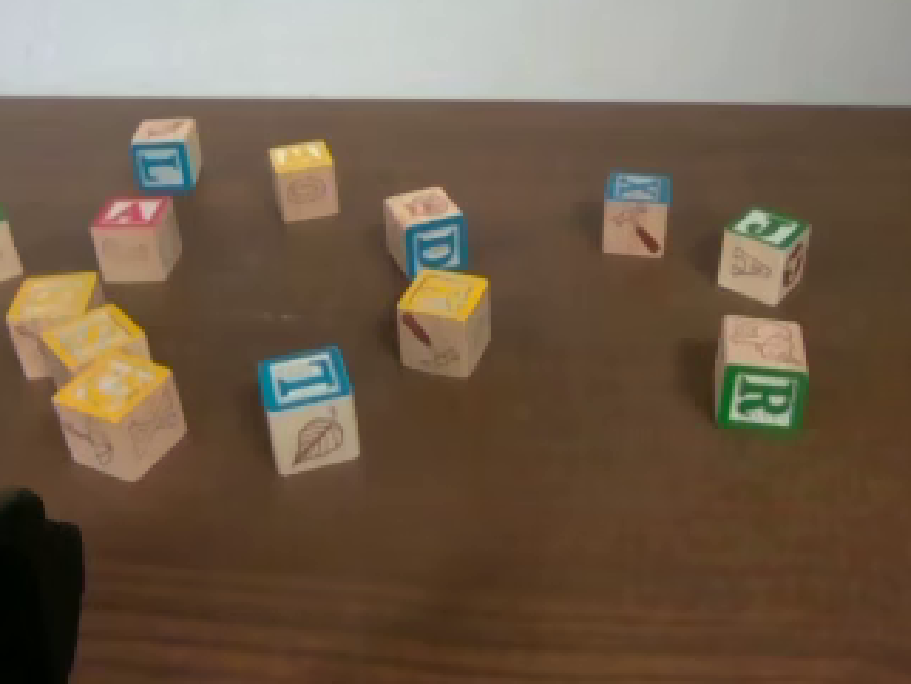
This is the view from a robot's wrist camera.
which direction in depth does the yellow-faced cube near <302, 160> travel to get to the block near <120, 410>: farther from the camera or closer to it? closer
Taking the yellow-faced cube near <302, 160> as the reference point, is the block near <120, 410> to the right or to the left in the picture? left
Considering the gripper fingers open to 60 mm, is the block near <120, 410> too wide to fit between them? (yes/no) No
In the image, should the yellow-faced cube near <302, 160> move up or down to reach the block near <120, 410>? down
